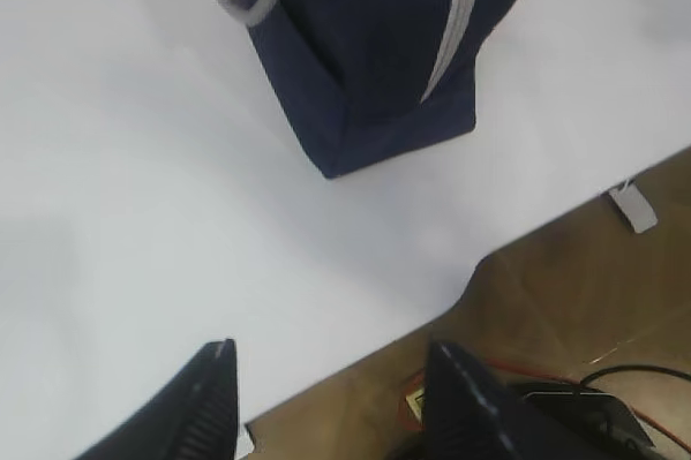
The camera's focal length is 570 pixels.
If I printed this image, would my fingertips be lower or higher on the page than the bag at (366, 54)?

The fingertips are lower in the image.

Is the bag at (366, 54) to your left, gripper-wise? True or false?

False.

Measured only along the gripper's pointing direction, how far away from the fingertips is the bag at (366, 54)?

That'd be 23.5cm.

